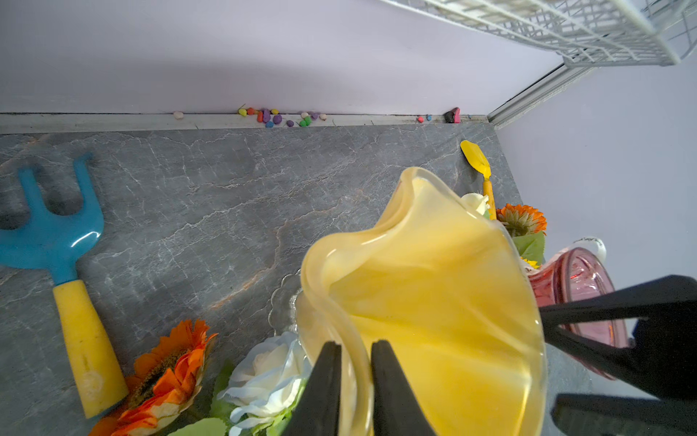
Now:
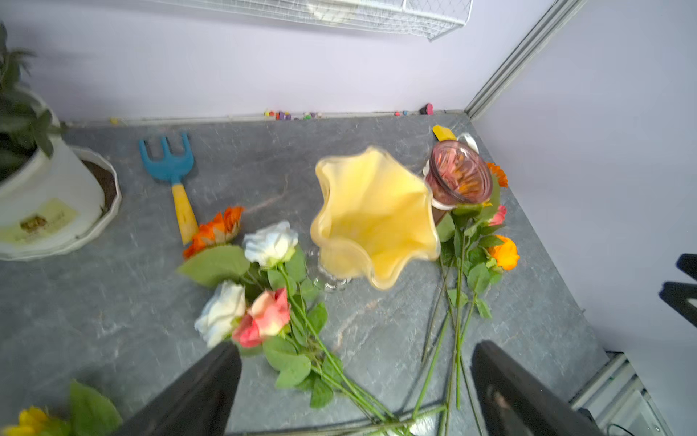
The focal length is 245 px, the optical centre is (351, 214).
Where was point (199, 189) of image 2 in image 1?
[118, 273]
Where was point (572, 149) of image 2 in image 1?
[618, 198]
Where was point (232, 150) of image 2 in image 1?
[184, 187]
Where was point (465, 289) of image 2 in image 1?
hidden
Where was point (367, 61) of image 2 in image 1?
[410, 51]
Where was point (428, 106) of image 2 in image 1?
[456, 111]
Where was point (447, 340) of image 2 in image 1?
out of view
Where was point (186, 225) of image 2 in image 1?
[90, 375]
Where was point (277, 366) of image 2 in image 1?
out of view
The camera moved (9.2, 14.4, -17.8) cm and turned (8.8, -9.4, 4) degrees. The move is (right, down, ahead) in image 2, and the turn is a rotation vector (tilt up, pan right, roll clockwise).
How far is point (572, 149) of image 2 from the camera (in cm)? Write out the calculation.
Same point in image 1: (618, 198)
Lens distortion: small
With the camera's turn undone = (618, 198) rotated by (-8.8, 9.4, -4) degrees = (723, 212)
Shift in x = 723 − 572 = 151 px
Pixels from centre = 723 − 351 = 372 px
Depth = (focal length × move right − pixels from centre × move ahead) / shift = (245 × 9.2 − 372 × (-17.8)) / 151 = (2254 − (-6621.6)) / 151 = 8875.6 / 151 = 58.8 cm
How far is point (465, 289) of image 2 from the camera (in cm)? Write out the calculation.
Same point in image 1: hidden, so can't triangulate
Depth ≈ 51.5 cm
